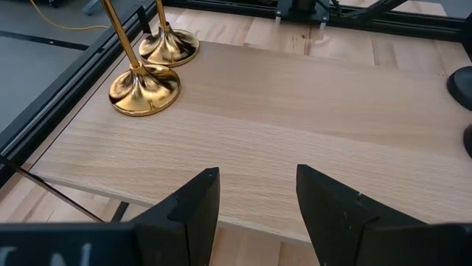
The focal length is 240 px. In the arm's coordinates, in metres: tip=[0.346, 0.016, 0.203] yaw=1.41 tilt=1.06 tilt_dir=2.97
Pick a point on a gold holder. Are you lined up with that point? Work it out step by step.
Gold holder: pixel (144, 89)
Where the gripper would land if it went straight down: (253, 225)
Error right in the image ≈ -0.092 m
Error up in the image ≈ 0.113 m
Image right, in the arm's axes = (cos(yaw), sin(yaw)) = (cos(1.41), sin(1.41)) = (0.160, 0.987)
Image up, in the arm's axes = (-sin(yaw), cos(yaw)) = (-0.987, 0.160)
Move = error right × image right + error up × image up = -0.092 × (0.160, 0.987) + 0.113 × (-0.987, 0.160) = (-0.126, -0.073) m
Goal = tip + move = (0.346, 0.016) + (-0.126, -0.073) = (0.220, -0.057) m
Length of the move = √((-0.126)² + (-0.073)²) = 0.146 m
Lined up (within 0.02 m)? 0.146 ≥ 0.02, so no
